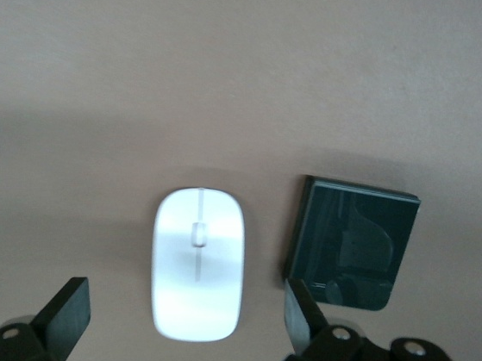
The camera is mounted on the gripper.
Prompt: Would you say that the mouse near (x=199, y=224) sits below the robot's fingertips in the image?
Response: no

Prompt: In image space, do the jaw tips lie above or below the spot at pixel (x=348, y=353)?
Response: above

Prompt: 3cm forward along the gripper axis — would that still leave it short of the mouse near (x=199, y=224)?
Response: yes

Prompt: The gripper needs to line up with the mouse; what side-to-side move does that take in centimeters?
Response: right: 0.5cm

